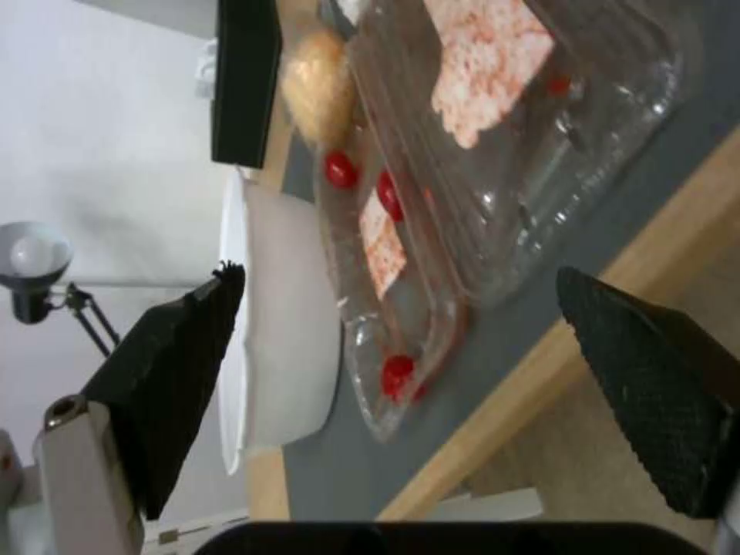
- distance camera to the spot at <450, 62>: 204mm
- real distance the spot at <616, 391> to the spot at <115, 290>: 1096mm
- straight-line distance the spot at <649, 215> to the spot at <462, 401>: 121mm
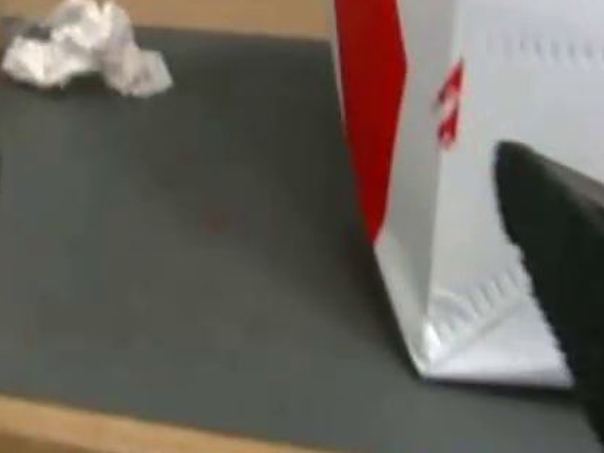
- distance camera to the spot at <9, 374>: 270mm
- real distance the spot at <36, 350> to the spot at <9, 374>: 14mm
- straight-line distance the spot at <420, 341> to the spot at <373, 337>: 30mm
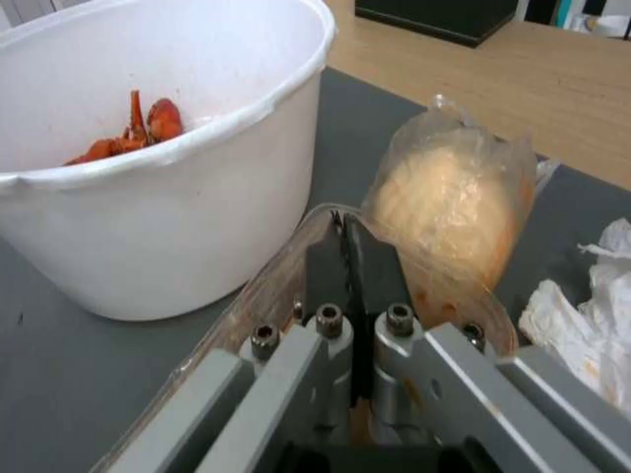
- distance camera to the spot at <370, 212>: 185mm
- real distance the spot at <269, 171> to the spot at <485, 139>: 113mm
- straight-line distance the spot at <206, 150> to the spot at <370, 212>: 95mm
